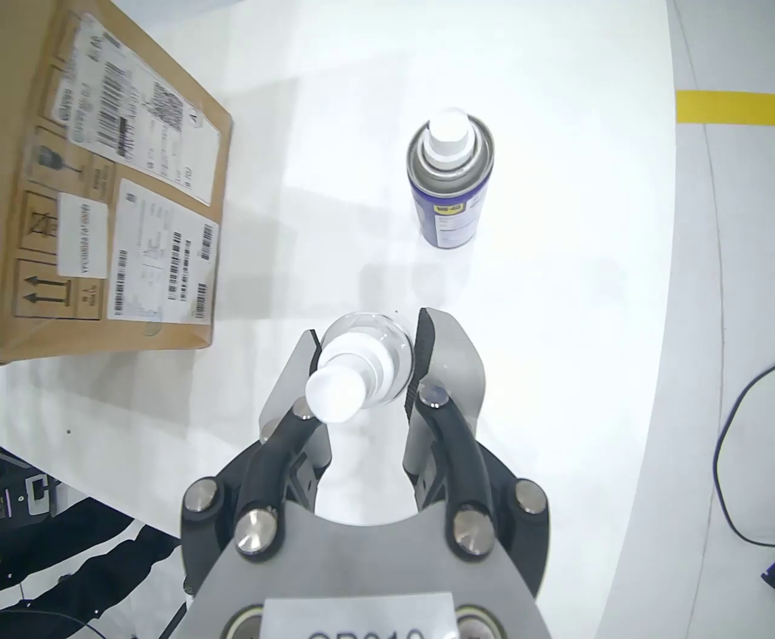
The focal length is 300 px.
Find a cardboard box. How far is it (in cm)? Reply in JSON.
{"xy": [114, 145], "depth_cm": 19.3}
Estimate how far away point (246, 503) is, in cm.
6.5
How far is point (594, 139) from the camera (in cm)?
21.3
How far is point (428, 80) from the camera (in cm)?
24.3
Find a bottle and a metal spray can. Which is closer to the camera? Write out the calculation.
Bottle: pixel (367, 358), depth ≈ 8.8 cm
Metal spray can: pixel (450, 156), depth ≈ 13.1 cm
Compare the depths: 8.8 < 13.1
Closer to the camera: bottle
